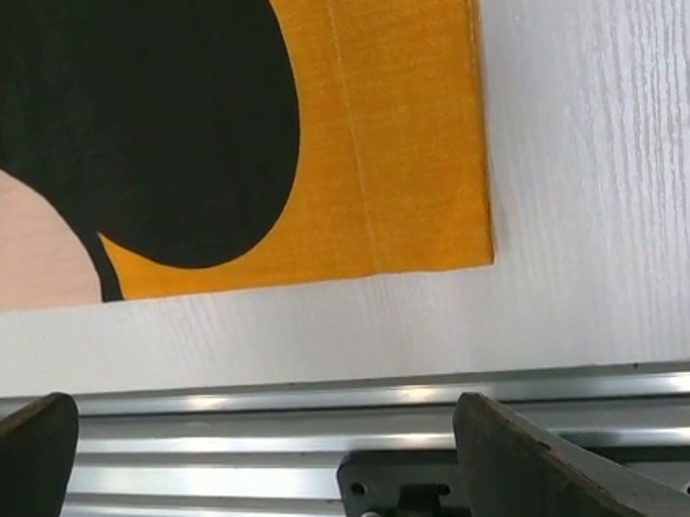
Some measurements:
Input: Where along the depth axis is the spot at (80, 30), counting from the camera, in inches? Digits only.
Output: 10.0
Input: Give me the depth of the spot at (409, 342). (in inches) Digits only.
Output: 10.9
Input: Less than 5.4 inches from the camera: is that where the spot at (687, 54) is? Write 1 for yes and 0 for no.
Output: 0
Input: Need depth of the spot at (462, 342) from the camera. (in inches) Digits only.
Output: 10.7
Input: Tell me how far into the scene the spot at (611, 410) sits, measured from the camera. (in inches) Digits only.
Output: 10.8
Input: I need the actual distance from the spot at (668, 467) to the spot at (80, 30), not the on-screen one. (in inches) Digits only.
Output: 11.6
